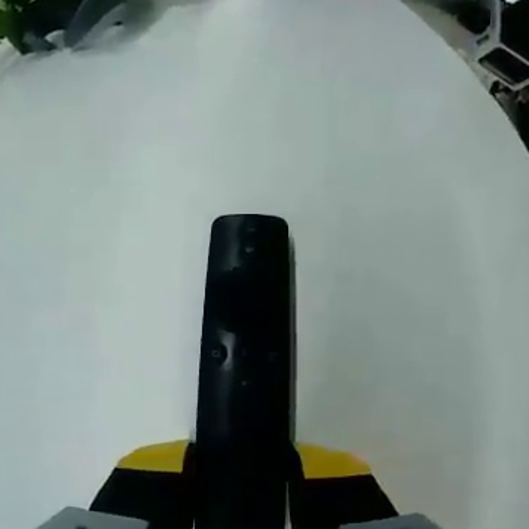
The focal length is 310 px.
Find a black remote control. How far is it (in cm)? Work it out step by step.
Pixel: (244, 366)
Endpoints: (198, 381), (294, 385)
Span in pixels = sqrt((294 - 198)^2 + (385 - 381)^2) = 96 px
Actual span ≈ 3.9 cm
Depth = focal length * actual span / span in pixels = 310 * 3.9 / 96 = 12.6 cm
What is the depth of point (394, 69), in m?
0.236
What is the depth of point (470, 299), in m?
0.151
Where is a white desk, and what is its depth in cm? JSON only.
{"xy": [51, 277], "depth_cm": 15.9}
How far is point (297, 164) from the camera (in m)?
0.184
